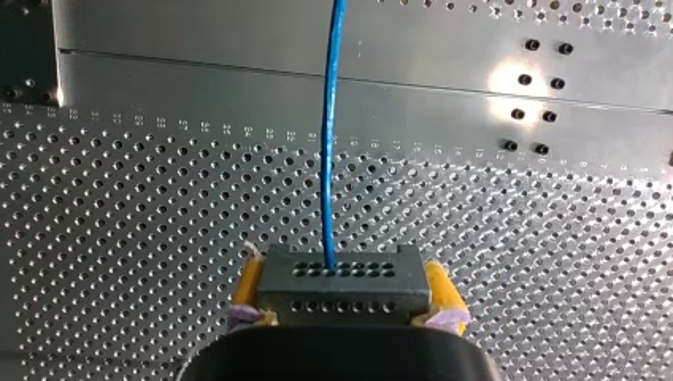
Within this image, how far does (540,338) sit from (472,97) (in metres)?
0.273

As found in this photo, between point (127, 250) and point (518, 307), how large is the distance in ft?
1.332

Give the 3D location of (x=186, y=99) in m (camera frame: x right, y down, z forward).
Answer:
(-0.138, -0.095, 0.435)

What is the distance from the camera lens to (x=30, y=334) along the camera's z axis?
50.9 centimetres

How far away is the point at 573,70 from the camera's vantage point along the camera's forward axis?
0.430 m

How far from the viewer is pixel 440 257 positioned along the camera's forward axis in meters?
0.486

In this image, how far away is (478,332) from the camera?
51.4 cm

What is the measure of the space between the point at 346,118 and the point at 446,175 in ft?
0.364

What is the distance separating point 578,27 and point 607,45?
0.102 feet

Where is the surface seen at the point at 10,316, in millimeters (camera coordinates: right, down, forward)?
(-345, 119, 503)

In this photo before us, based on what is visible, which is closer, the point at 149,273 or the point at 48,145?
the point at 48,145

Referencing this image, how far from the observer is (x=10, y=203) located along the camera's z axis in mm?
464

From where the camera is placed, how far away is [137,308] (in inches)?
19.76

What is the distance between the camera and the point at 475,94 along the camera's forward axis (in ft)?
1.431

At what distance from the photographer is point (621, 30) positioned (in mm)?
420

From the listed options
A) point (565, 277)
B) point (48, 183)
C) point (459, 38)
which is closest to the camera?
point (459, 38)

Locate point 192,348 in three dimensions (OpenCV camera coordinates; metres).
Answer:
(-0.157, 0.156, 0.517)

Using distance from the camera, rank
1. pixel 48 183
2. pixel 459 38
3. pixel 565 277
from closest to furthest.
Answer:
1. pixel 459 38
2. pixel 48 183
3. pixel 565 277

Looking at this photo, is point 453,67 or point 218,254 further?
point 218,254

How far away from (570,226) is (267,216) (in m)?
0.302

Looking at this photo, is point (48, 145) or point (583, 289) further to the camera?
point (583, 289)

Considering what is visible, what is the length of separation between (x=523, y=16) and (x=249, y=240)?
32.5cm

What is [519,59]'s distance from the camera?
0.427 m
